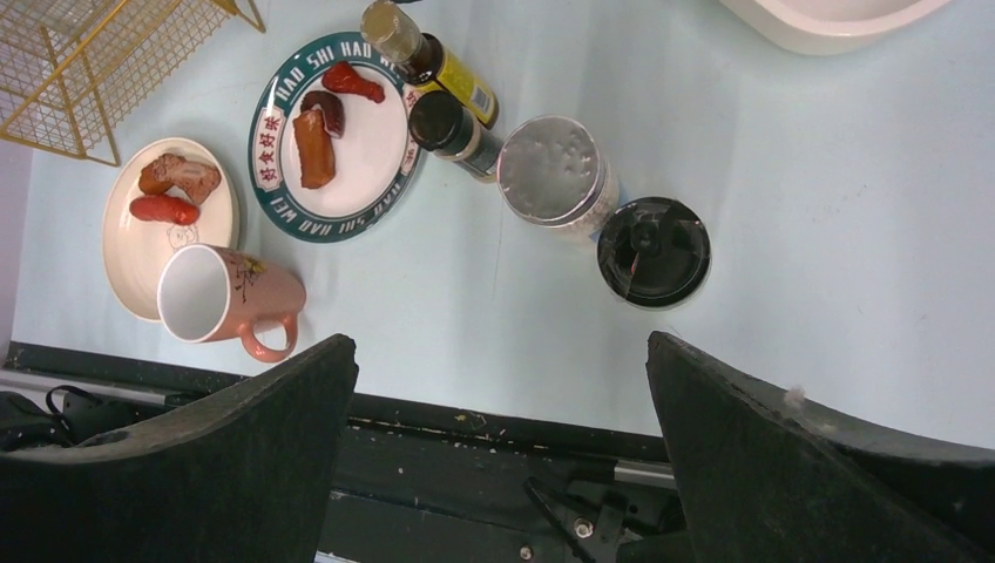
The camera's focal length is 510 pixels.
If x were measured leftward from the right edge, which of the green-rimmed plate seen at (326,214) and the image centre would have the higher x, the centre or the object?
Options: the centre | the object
the object
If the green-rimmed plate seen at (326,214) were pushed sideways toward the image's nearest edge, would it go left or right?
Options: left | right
left
